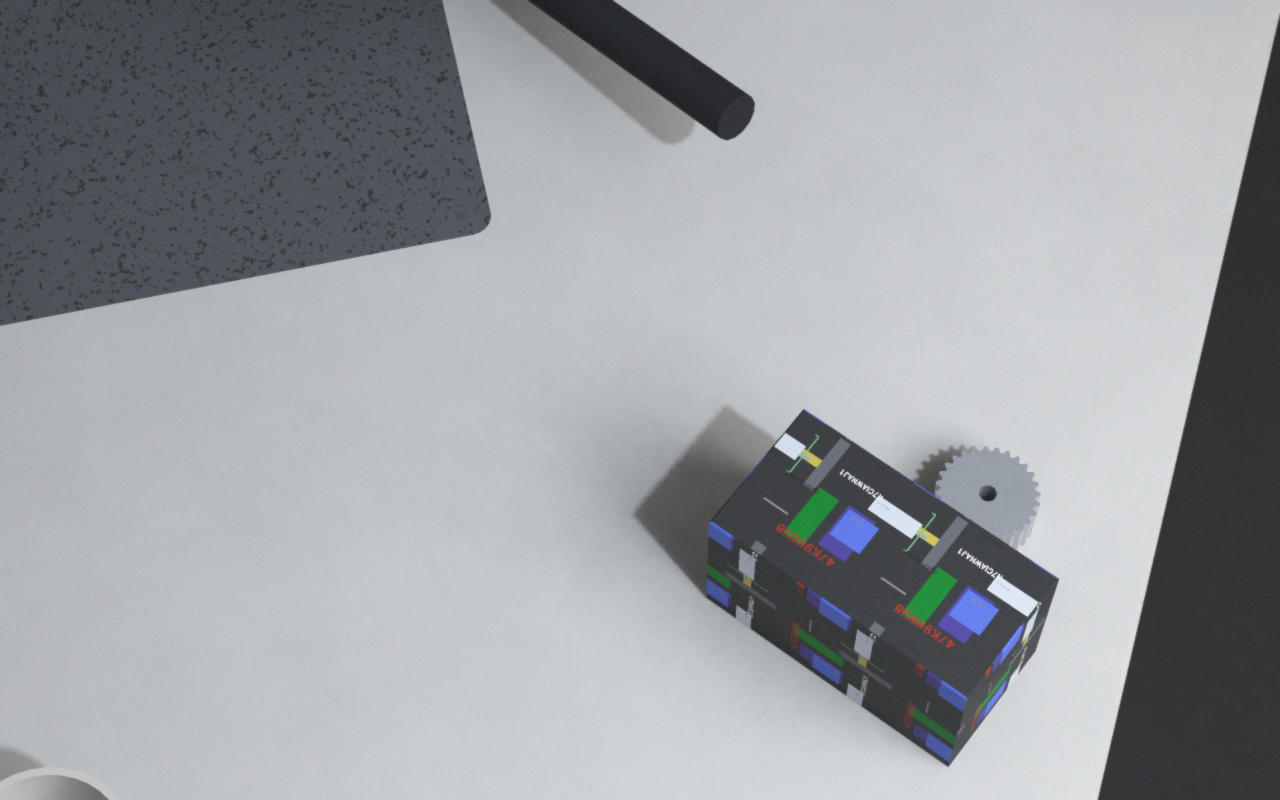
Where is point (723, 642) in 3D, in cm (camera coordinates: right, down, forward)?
(3.4, 9.9, 107.8)

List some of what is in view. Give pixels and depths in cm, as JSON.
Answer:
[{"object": "box", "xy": [877, 586], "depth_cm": 100.8}]

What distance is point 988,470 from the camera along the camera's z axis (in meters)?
1.090

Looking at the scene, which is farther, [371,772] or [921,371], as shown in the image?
[921,371]

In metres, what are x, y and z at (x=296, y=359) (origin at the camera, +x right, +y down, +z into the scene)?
(-0.149, -0.018, 1.141)

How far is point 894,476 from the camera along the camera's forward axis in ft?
3.377

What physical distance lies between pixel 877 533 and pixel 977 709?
80mm

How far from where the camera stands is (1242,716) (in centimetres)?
187.0

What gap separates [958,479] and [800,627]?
0.328ft

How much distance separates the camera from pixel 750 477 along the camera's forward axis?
1.030 meters

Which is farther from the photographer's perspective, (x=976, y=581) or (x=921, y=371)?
(x=921, y=371)

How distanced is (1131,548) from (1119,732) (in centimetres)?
79.9

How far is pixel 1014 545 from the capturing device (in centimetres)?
109.0

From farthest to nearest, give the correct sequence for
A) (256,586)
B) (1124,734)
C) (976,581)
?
(1124,734) → (256,586) → (976,581)

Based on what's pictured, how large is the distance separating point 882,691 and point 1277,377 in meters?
1.042

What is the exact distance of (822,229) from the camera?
1169 millimetres

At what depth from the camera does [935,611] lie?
39.48 inches

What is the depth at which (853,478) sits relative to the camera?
1029 mm
